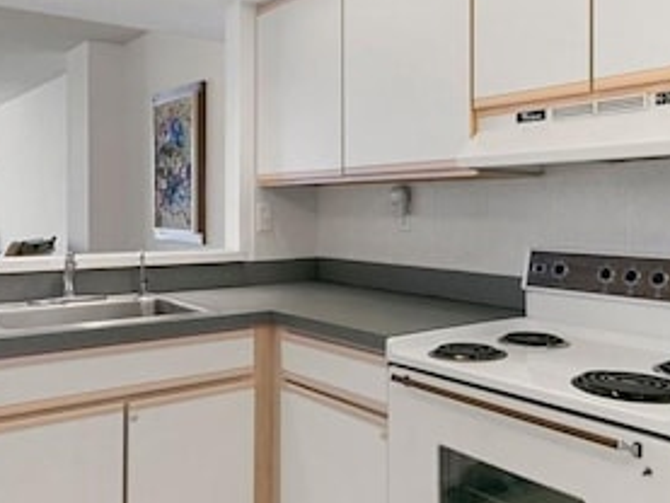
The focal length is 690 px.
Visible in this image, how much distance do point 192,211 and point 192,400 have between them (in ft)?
7.31

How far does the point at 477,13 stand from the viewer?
1.86 meters

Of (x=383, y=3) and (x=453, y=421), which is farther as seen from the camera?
(x=383, y=3)

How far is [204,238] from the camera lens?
4151 millimetres

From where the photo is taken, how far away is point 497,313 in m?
2.17

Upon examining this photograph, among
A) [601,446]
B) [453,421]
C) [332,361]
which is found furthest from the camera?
[332,361]

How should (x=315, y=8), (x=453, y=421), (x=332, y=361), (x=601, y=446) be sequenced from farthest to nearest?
(x=315, y=8) → (x=332, y=361) → (x=453, y=421) → (x=601, y=446)

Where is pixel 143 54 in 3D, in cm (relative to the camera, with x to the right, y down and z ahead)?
(-135, -140, 487)

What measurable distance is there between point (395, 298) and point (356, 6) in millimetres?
1020

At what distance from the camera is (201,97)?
13.3 feet

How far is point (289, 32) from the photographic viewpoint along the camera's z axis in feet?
8.56

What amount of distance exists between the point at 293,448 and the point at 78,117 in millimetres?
3844

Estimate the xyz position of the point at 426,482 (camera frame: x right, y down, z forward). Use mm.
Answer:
(216, 535, 1657)

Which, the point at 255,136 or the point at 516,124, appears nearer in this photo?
the point at 516,124

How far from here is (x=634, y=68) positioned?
151cm

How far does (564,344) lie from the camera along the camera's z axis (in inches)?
68.7

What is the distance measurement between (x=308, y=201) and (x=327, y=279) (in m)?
0.34

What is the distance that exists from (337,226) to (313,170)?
448mm

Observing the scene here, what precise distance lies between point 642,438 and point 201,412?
1309mm

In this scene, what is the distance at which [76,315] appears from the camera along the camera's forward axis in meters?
2.39

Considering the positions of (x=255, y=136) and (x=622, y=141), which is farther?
(x=255, y=136)

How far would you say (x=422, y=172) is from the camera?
208 centimetres

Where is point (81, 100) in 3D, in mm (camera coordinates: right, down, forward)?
(-1881, -1133, 5143)
